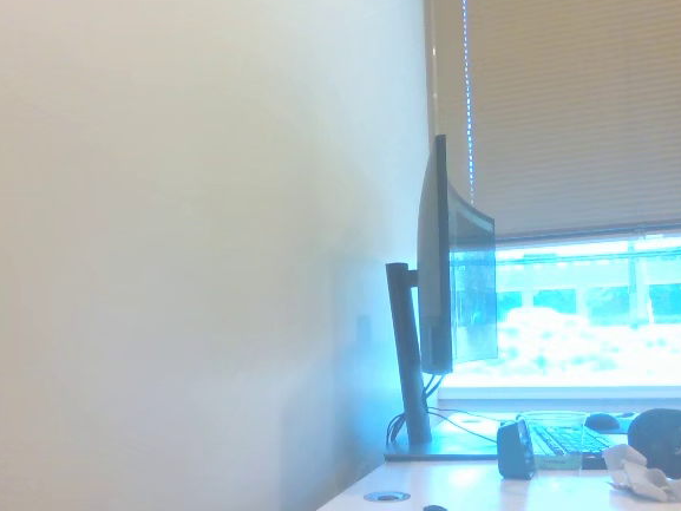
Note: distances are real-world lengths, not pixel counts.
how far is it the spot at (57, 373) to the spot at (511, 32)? 214.3 centimetres
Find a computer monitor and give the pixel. (449, 277)
